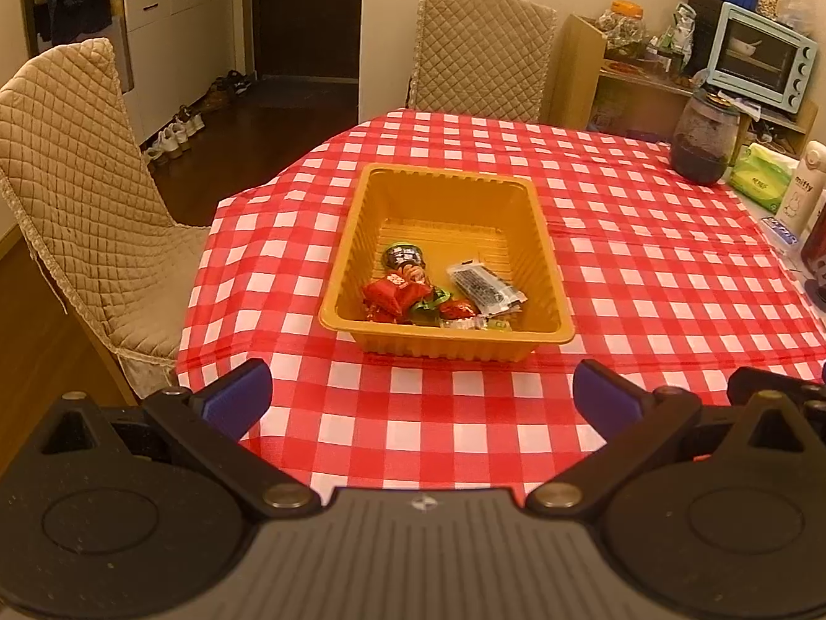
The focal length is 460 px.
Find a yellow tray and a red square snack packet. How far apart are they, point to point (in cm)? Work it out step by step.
Yellow tray: at (457, 215), depth ≈ 59.0 cm
Red square snack packet: at (392, 293), depth ≈ 40.9 cm
Offset in the image plane ≈ 11.0 cm
Depth offset = 59.0 − 40.9 = 18.1 cm
Distance = √(offset in the image plane² + depth offset²) = √(11.0² + 18.1²) = 21.2 cm
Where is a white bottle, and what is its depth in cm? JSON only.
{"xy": [798, 204], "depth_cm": 63.5}
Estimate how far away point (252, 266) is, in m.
0.51
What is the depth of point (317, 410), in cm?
37.0
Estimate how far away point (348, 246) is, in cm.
44.5
